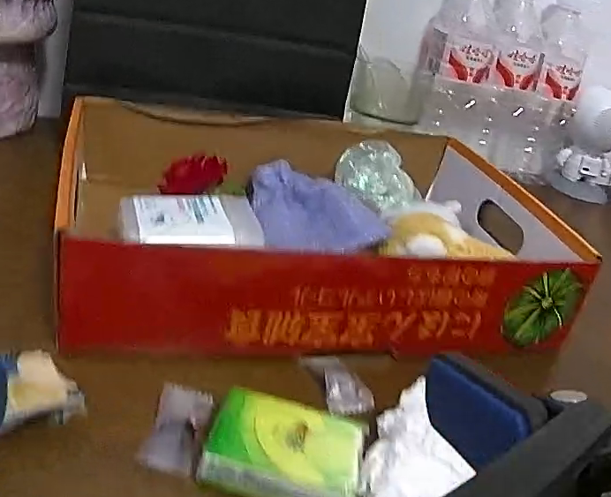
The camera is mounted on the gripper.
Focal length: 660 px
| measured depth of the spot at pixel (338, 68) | 57.6 centimeters. |
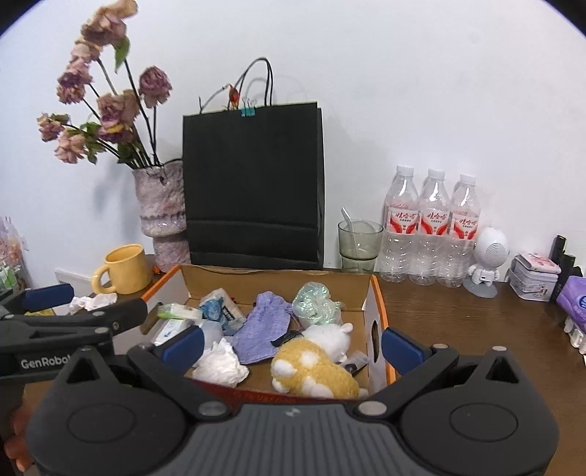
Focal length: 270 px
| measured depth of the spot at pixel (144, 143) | 50.5 centimeters. |
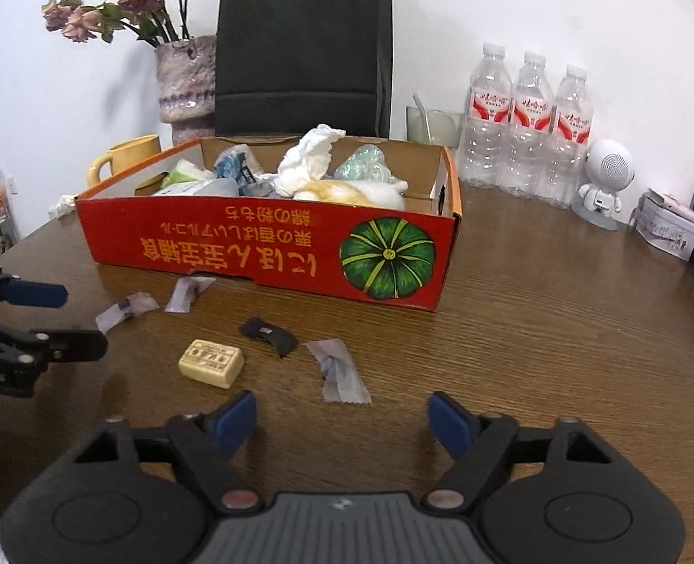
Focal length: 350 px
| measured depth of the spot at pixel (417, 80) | 47.8 centimeters. |
